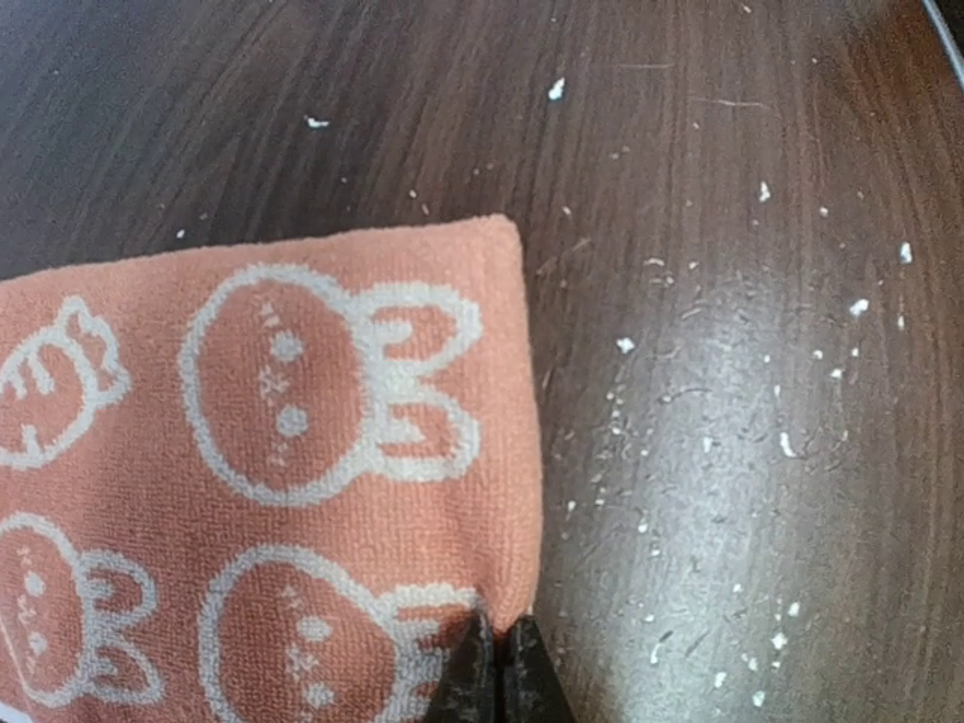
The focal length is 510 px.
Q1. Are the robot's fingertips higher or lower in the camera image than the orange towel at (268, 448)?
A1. lower

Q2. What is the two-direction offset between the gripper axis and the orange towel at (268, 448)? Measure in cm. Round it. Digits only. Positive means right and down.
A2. -5, -3

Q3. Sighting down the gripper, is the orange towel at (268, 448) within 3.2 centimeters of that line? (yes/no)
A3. no

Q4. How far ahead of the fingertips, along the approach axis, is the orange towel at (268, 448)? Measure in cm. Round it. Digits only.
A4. 2

